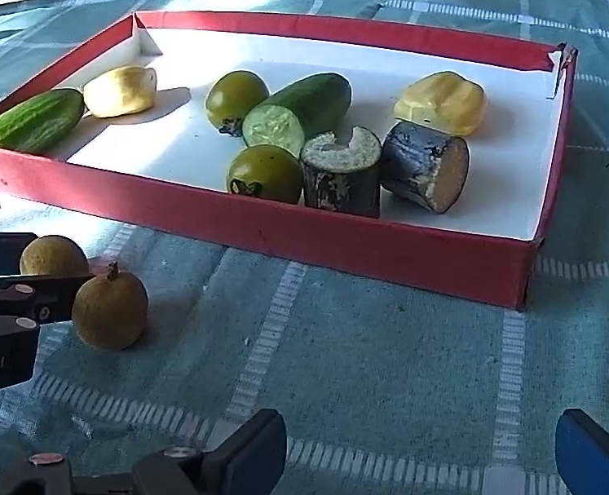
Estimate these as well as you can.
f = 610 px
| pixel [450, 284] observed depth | 23 cm |
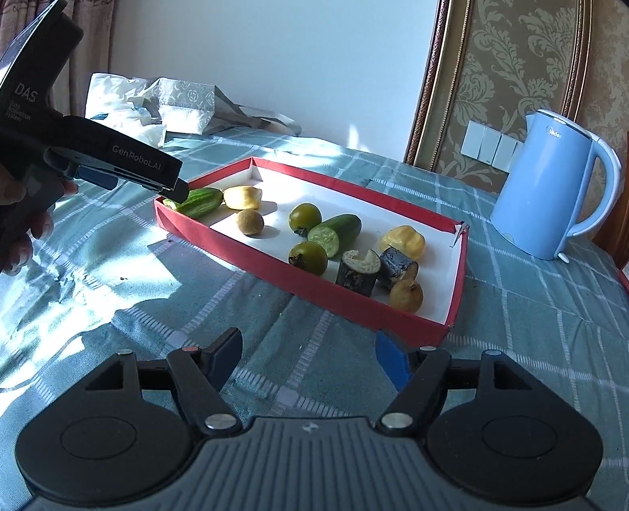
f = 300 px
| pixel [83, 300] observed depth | 20 cm |
